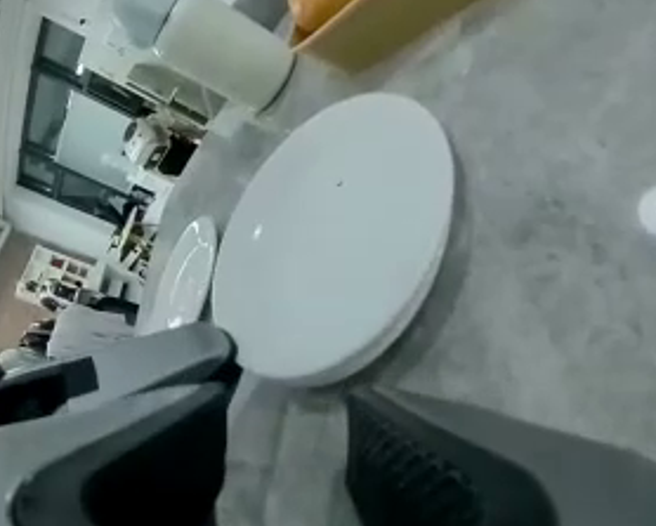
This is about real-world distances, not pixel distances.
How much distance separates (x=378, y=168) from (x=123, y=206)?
481.9cm

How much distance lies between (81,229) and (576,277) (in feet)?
17.28

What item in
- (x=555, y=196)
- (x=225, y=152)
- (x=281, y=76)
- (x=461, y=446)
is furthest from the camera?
(x=225, y=152)

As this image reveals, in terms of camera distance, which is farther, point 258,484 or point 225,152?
point 225,152

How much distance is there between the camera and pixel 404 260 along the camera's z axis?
13.7 centimetres

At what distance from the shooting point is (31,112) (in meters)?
3.01

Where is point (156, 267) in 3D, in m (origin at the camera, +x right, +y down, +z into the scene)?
(-0.251, 0.011, 0.490)

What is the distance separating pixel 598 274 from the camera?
0.09 meters

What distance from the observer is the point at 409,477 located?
3.17 inches

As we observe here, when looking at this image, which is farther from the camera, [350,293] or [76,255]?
[76,255]

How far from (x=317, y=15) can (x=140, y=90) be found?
3126 mm

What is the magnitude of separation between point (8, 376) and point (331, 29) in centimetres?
24.0

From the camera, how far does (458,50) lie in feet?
0.51

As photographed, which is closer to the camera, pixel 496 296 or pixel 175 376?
pixel 496 296

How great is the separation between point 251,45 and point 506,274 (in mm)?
305

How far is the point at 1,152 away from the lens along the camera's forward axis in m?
3.18

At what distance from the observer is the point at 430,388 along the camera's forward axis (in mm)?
123

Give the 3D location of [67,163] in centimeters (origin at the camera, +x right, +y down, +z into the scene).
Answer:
(-320.8, -116.4, 358.4)

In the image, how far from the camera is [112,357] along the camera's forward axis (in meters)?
0.13

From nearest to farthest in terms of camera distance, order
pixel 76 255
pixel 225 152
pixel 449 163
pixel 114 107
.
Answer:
pixel 449 163, pixel 225 152, pixel 114 107, pixel 76 255

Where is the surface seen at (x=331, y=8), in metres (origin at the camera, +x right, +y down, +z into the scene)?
(0.006, -0.154, 0.185)

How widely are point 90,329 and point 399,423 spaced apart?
5.179 ft

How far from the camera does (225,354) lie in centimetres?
15.3
